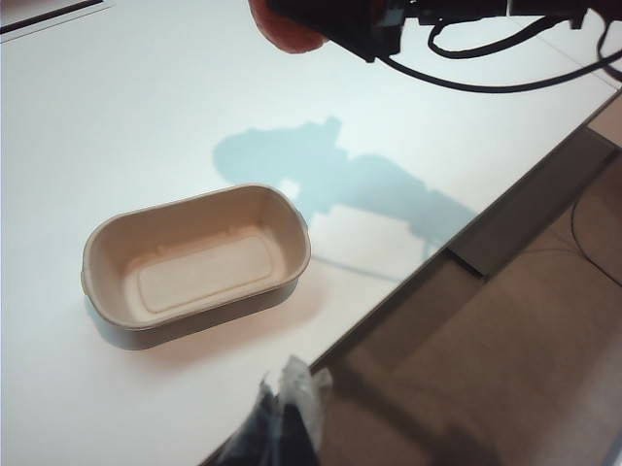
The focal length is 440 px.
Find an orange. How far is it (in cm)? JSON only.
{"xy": [287, 28], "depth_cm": 32.1}
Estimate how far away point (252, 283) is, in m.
0.428
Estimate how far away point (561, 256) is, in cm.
142.9
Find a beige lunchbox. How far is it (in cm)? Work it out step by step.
Pixel: (97, 248)
Edges: (84, 293), (309, 239)
Size in pixels = sqrt((309 - 84)^2 + (293 - 239)^2) = 231 px
Physical size: about 19.1 cm
Distance = focal length * physical size / size in pixels = 440 * 19.1 / 231 = 36.4 cm
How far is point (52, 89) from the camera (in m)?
0.522
